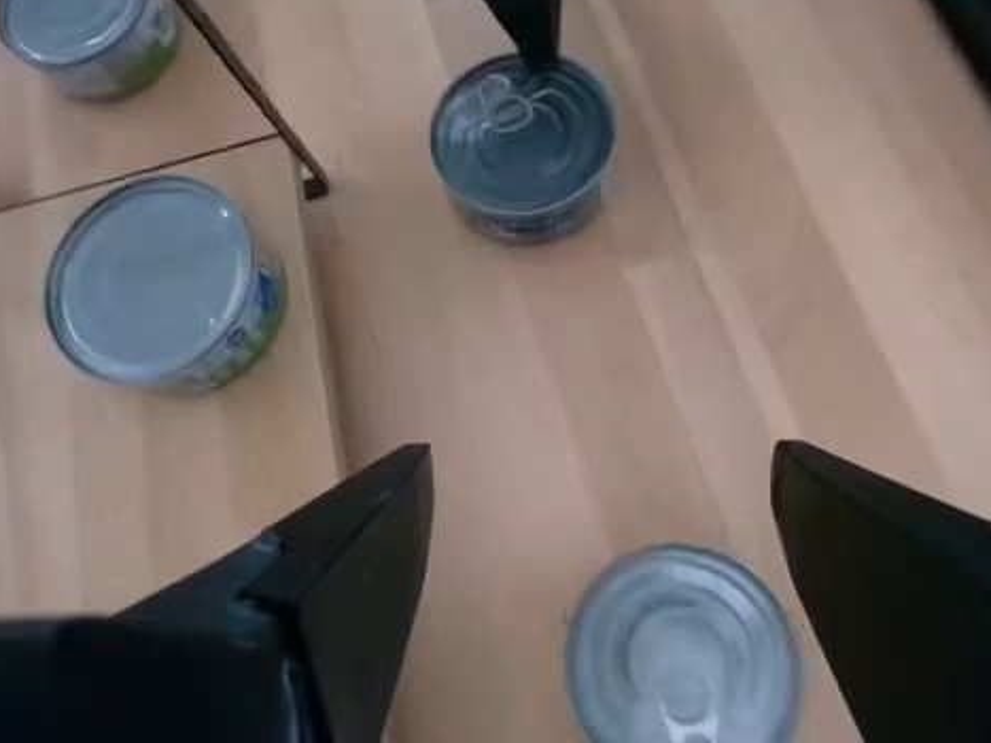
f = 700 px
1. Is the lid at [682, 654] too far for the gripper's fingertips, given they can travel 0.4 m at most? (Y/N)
N
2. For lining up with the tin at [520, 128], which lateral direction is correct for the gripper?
left
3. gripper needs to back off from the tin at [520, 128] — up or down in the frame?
down
